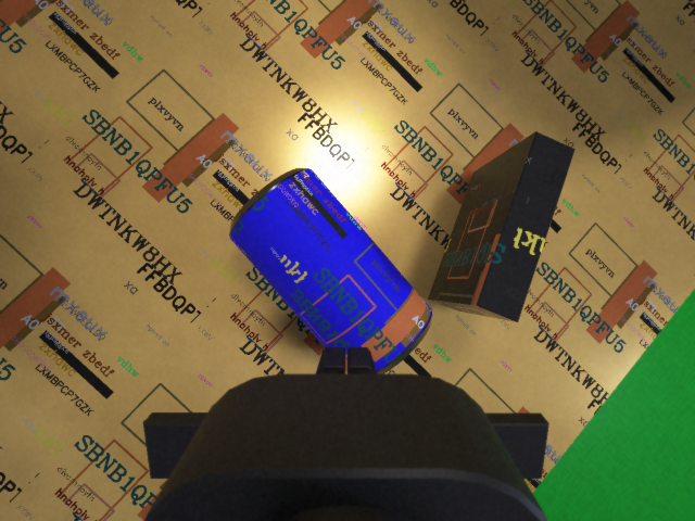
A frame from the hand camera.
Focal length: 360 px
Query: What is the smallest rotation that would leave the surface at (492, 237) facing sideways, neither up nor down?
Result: roughly 0°
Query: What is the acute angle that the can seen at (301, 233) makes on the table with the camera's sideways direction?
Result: roughly 49°
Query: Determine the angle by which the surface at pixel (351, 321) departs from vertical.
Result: roughly 70°
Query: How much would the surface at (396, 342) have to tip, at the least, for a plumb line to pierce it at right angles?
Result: roughly 0°
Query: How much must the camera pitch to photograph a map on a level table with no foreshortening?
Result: roughly 7°
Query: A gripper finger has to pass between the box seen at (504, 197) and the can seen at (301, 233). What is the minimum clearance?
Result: roughly 1 cm
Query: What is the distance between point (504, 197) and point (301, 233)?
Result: roughly 12 cm
